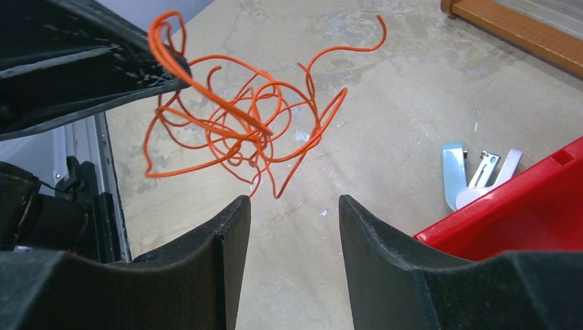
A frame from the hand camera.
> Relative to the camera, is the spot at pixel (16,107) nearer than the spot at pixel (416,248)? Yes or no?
no
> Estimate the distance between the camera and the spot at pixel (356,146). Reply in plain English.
It's roughly 29.1 cm from the lens.
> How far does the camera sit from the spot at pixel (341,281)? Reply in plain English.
It's 25.2 cm away.
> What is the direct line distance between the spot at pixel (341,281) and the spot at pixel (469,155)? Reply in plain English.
The distance is about 15.1 cm.
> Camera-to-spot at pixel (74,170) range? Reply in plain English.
The spot at pixel (74,170) sits about 42.8 cm away.
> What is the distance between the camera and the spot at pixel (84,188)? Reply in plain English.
Around 41.7 cm.
